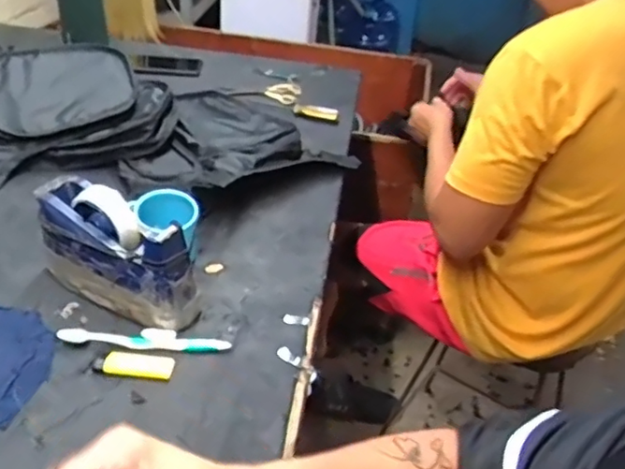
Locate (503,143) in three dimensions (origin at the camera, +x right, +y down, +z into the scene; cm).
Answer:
(24.8, -11.8, 78.4)

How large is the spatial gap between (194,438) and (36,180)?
19.76 inches

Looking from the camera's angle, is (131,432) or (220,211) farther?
(220,211)

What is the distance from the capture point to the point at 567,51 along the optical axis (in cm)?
82.1

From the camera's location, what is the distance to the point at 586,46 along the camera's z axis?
31.73 inches

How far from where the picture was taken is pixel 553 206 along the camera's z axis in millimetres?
847

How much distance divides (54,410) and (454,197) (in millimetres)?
576

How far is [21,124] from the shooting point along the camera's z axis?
2.911 ft

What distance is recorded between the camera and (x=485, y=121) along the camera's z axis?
796mm

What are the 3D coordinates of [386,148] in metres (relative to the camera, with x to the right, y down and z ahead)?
(0.177, -0.205, 1.430)

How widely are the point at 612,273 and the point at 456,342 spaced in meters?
0.28

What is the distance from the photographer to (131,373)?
2.008 ft

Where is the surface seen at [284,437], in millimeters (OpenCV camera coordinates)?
(-26, 191, 565)

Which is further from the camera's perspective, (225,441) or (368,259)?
(368,259)

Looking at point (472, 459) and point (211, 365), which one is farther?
point (211, 365)

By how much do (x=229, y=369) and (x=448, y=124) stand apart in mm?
618

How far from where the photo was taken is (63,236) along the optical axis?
67.1 centimetres

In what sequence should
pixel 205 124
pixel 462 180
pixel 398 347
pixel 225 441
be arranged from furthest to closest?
pixel 398 347 → pixel 205 124 → pixel 462 180 → pixel 225 441

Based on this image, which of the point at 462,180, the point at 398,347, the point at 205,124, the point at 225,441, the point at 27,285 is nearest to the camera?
the point at 225,441

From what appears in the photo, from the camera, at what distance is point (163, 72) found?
1.25m

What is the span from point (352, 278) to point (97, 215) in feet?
1.92

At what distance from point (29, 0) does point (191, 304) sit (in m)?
1.72

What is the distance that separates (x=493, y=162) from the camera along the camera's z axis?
0.80 m
